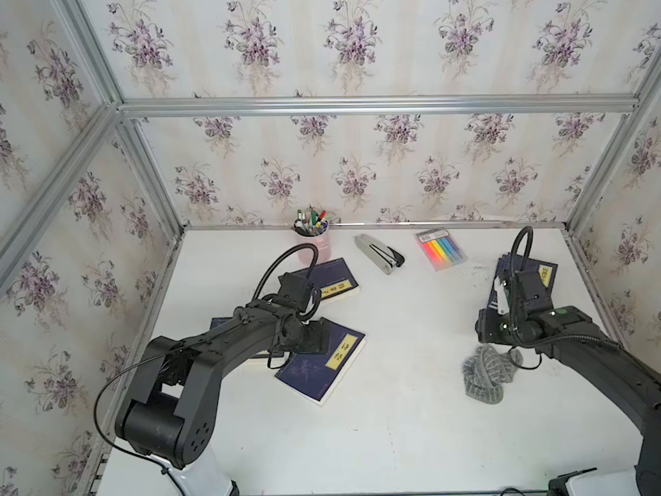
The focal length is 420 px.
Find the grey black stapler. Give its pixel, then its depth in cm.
(386, 262), 112.1 cm
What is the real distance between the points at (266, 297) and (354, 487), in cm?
39.7
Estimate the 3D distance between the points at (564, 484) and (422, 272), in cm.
60.6
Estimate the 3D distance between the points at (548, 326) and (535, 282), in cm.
10.2
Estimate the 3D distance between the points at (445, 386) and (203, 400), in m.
0.59
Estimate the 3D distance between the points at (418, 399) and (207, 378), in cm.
54.4
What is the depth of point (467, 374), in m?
0.92
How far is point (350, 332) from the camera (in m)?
0.98
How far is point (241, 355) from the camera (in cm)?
58.3
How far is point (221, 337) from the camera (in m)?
0.55
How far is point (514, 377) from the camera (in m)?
0.93
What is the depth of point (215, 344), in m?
0.54
